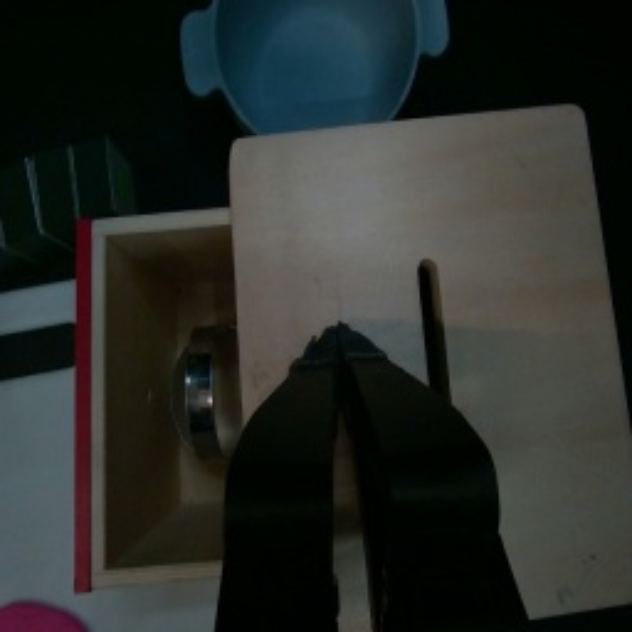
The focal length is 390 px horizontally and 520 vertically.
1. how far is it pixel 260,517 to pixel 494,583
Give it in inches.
around 1.6 in
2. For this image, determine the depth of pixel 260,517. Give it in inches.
around 2.8 in
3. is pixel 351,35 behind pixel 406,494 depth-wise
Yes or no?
yes
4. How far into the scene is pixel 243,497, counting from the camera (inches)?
around 2.8 in
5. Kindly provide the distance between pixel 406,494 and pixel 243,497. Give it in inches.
around 1.2 in
